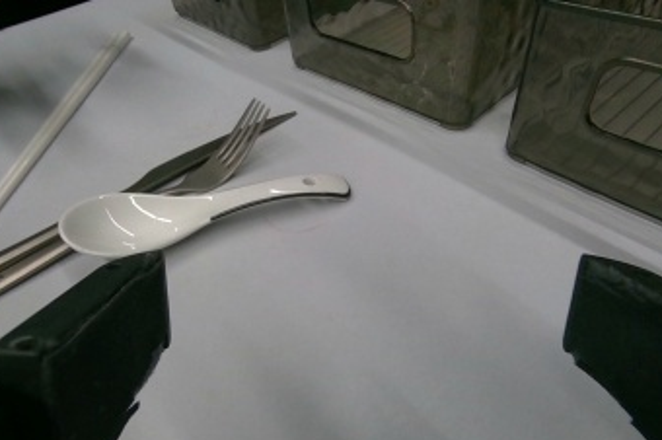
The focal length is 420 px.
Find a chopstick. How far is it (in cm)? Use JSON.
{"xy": [92, 74], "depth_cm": 35.3}
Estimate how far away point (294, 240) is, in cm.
19.9
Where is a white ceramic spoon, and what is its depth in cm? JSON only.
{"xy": [121, 224], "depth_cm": 19.8}
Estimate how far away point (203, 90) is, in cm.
30.9
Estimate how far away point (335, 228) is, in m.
0.200
